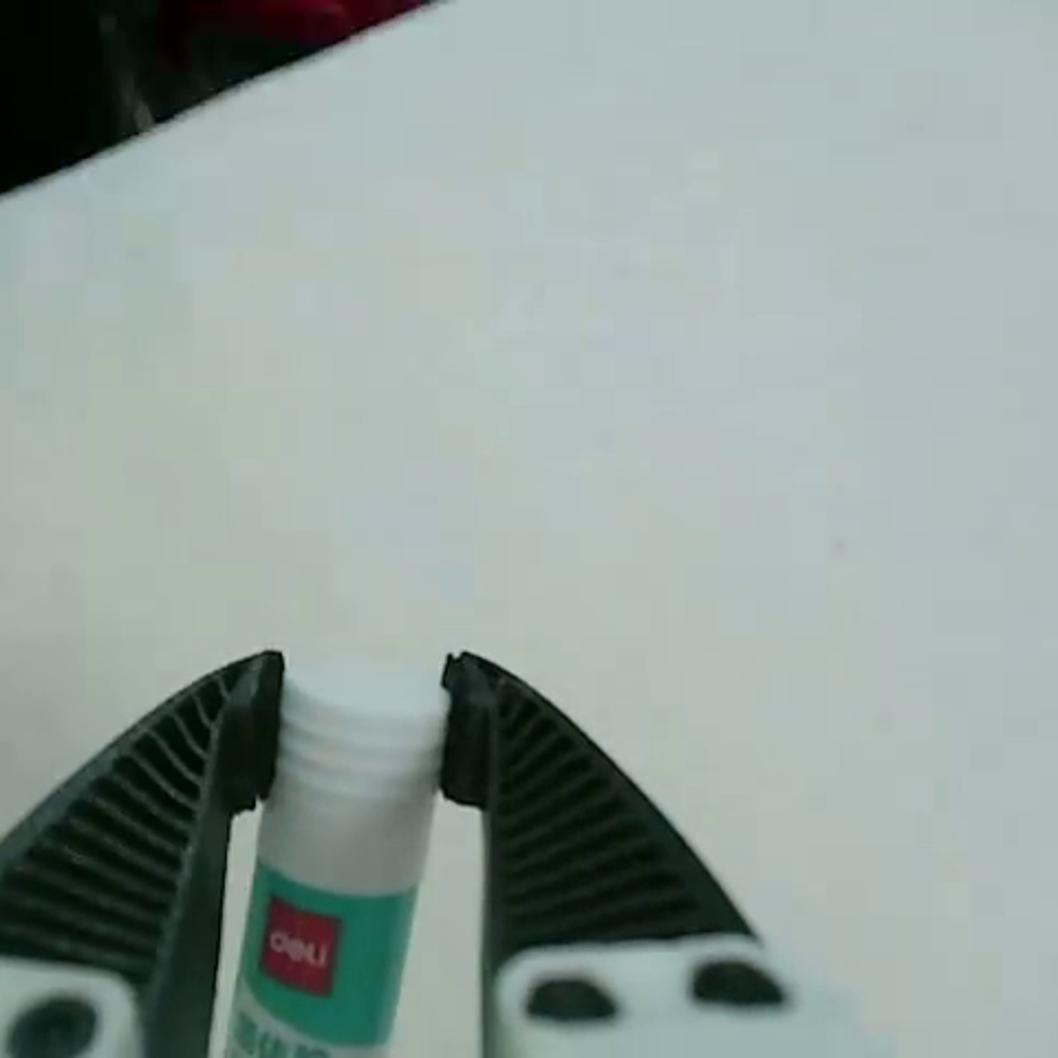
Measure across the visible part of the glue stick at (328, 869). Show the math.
True span ≈ 2.2 cm
Edge pixels: (256, 858), (419, 885)
Span in pixels = √((419 − 256)² + (885 − 858)²) = 165 px
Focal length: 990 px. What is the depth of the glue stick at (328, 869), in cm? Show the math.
Distance = focal length × true span ÷ span in pixels = 990 × 2.2 ÷ 165 = 13.2 cm
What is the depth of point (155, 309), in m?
0.355
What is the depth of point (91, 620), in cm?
32.5
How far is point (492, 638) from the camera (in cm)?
31.5
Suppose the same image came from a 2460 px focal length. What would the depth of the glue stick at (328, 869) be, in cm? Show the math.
Distance = focal length × true span ÷ span in pixels = 2460 × 2.2 ÷ 165 = 32.8 cm
